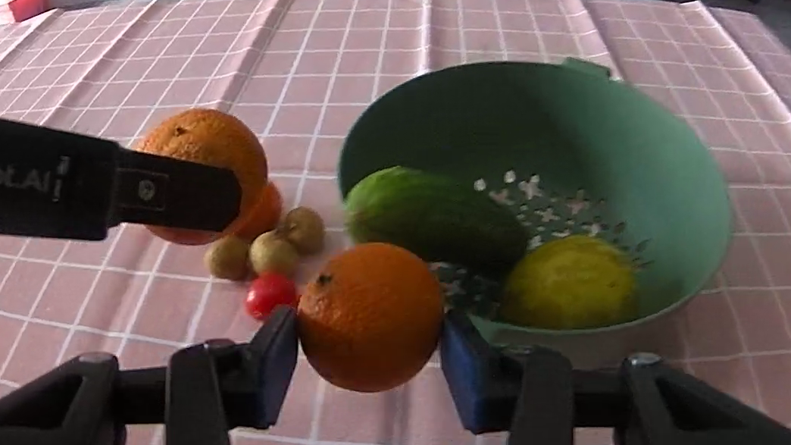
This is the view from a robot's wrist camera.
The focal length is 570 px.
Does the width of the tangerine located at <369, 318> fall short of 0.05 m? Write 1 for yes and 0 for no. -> 1
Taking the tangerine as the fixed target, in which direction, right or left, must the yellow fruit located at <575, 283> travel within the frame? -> left
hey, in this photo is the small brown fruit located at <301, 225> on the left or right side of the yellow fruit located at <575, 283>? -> left
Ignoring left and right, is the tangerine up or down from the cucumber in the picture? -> down
